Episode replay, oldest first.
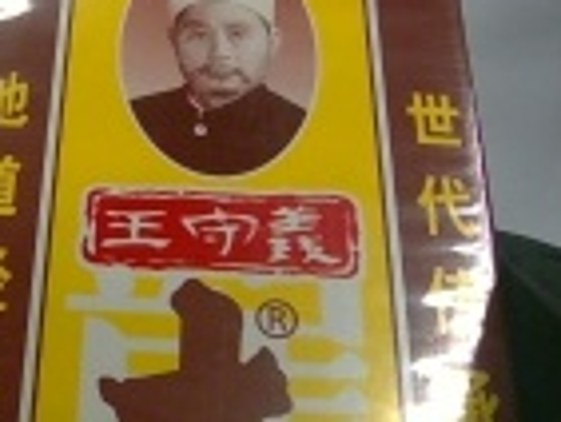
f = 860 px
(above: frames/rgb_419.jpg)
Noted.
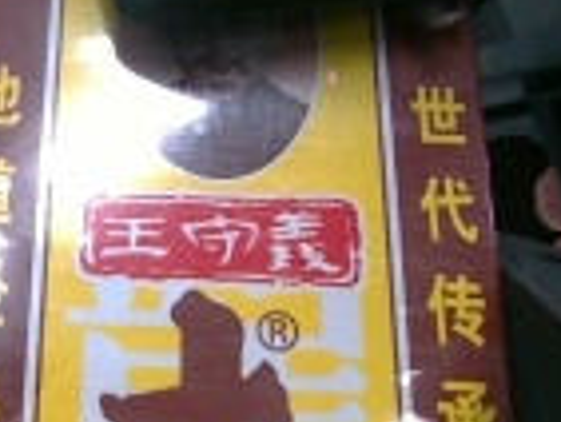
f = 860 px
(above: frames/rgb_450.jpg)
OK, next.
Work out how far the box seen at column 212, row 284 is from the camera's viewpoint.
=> 8.2 centimetres.
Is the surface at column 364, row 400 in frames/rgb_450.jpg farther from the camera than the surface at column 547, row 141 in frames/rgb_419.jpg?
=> No.
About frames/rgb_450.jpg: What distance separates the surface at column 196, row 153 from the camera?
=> 8.7 centimetres.
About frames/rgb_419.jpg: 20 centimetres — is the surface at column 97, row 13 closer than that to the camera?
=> Yes.
